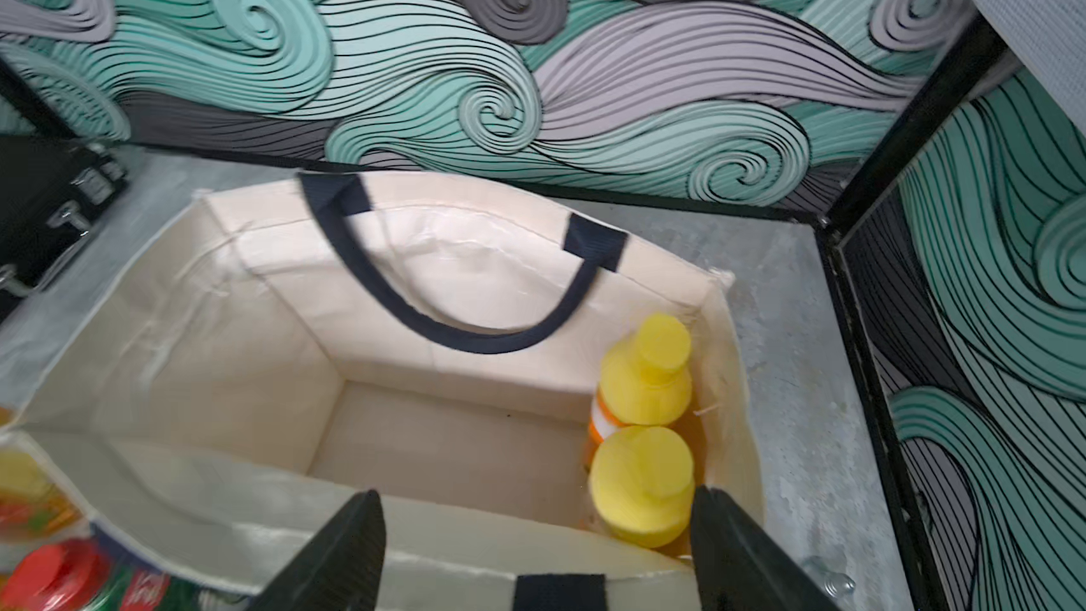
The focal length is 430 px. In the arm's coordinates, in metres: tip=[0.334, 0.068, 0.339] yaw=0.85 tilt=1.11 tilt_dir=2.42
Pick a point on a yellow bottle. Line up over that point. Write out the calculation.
Yellow bottle: pixel (642, 485)
Spot straight below the gripper: (527, 563)
Error right in the picture ≈ 0.051 m
Error up in the picture ≈ 0.027 m
Picture right, in the arm's axes = (cos(yaw), sin(yaw)) = (cos(0.85), sin(0.85)) = (0.660, 0.751)
Picture up, in the arm's axes = (-sin(yaw), cos(yaw)) = (-0.751, 0.660)
Move = error right × picture right + error up × picture up = 0.051 × (0.660, 0.751) + 0.027 × (-0.751, 0.660) = (0.013, 0.056) m
Goal = tip + move = (0.334, 0.068) + (0.013, 0.056) = (0.347, 0.124) m
Distance to move = √(0.013² + 0.056²) = 0.057 m
Lined up to begin with (within 0.02 m)? 0.057 ≥ 0.02, so no
